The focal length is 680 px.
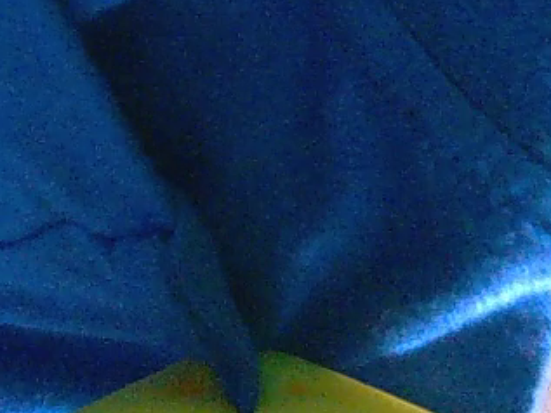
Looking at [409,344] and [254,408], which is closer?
[254,408]

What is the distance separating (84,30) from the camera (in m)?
0.082

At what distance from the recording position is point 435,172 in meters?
0.087

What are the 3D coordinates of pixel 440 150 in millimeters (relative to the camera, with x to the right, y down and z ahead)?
(21, -7, 86)

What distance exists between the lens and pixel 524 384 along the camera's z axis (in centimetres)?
10.7

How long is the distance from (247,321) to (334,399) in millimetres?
24

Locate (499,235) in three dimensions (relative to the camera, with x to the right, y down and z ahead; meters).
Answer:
(0.029, 0.003, 0.090)

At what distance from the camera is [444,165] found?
87mm

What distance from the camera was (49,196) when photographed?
0.299 ft

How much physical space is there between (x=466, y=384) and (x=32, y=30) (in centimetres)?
8.0

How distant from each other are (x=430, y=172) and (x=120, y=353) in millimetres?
53

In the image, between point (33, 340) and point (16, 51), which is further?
point (33, 340)

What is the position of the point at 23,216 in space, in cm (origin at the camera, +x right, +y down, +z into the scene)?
(-3.5, 0.1, 9.3)

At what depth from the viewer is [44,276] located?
9.8 cm

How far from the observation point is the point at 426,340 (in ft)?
0.326

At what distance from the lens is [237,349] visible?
92 millimetres

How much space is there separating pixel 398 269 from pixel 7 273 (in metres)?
0.055

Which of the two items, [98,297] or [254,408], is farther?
[98,297]

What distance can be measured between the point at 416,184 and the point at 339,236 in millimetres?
13

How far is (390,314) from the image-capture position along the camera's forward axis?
96 mm
